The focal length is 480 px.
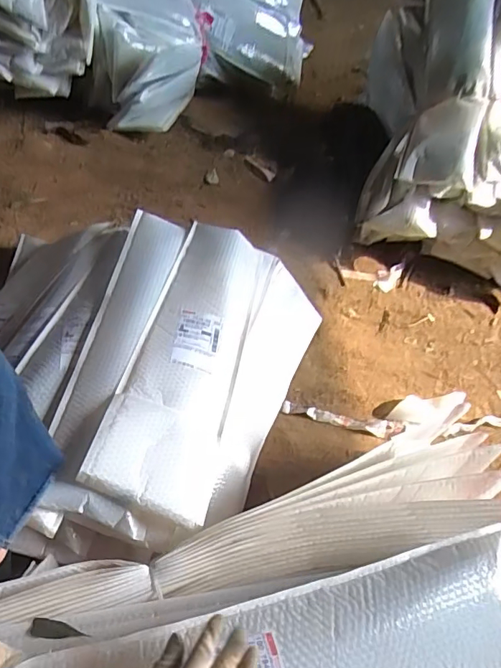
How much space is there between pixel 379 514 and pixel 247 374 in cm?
31.5

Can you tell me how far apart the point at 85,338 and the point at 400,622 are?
1.919 ft

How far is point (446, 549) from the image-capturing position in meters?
0.573

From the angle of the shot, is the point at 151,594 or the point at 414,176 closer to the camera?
the point at 151,594

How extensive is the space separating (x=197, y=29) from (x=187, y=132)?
25.5 centimetres

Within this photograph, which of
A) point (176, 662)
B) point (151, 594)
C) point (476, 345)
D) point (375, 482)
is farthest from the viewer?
point (476, 345)

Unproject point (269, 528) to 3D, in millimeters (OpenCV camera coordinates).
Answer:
(23, 256, 608)

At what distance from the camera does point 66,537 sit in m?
0.616

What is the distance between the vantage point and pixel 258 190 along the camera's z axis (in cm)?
139.5

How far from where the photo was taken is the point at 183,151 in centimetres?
145.7

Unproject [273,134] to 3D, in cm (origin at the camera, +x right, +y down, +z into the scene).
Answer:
(4.2, -54.4, 152.2)

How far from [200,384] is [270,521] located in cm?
23.2

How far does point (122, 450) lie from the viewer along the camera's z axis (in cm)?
60.7

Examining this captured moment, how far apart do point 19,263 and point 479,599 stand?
0.982 meters

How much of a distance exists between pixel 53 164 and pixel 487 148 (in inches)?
41.00

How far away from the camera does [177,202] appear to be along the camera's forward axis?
4.349ft

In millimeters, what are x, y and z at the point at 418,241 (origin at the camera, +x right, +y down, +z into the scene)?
(385, -203, 1313)

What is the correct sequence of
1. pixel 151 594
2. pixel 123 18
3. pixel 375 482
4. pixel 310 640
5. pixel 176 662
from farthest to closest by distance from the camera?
pixel 123 18
pixel 375 482
pixel 151 594
pixel 310 640
pixel 176 662

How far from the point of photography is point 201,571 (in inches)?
21.89

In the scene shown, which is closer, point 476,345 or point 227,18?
point 476,345

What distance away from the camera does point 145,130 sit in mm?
1449

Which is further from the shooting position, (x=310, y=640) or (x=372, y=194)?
(x=372, y=194)

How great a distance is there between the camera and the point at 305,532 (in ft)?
2.034
